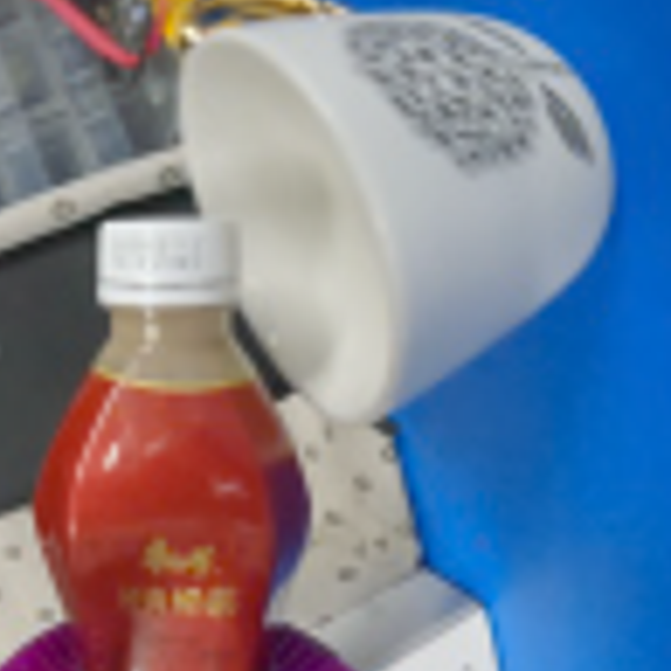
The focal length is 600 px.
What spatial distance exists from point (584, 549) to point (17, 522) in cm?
29.1

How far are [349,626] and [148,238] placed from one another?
271mm

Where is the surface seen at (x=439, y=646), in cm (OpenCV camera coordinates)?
(6.1, 15.1, 27.2)

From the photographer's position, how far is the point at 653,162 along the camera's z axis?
0.13 metres

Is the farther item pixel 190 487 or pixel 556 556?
pixel 556 556

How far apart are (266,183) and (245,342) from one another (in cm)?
14.8

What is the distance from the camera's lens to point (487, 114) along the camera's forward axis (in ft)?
0.36

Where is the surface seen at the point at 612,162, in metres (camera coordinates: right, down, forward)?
(0.074, -0.044, 0.138)

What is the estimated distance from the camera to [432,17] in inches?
4.99

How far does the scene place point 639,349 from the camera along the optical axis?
0.16 metres

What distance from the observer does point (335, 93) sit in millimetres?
95

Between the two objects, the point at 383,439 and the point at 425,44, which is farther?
the point at 383,439

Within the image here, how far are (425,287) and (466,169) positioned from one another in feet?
0.08

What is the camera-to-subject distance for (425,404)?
278mm

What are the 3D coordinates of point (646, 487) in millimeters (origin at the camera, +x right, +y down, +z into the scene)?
(102, 44, 167)

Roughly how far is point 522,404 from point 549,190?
113 mm

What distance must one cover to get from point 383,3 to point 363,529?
0.873 feet

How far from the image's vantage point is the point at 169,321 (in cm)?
9.9

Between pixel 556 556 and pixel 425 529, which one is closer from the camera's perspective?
pixel 556 556

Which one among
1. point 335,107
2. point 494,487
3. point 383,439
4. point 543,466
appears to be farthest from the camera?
point 383,439

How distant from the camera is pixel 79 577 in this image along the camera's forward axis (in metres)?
0.09

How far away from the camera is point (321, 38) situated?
0.10 m

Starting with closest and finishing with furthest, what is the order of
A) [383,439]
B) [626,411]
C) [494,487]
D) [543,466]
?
[626,411] < [543,466] < [494,487] < [383,439]
